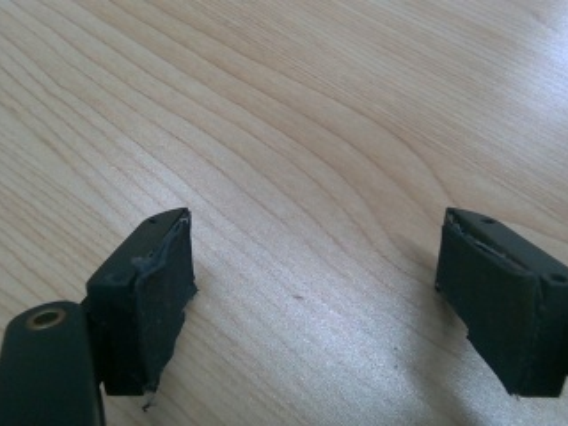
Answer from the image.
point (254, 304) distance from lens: 105 mm
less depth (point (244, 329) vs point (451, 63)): point (244, 329)
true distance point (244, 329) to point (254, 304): 7 mm
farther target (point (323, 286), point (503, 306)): point (323, 286)
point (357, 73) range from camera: 148 mm
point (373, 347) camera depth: 100 mm
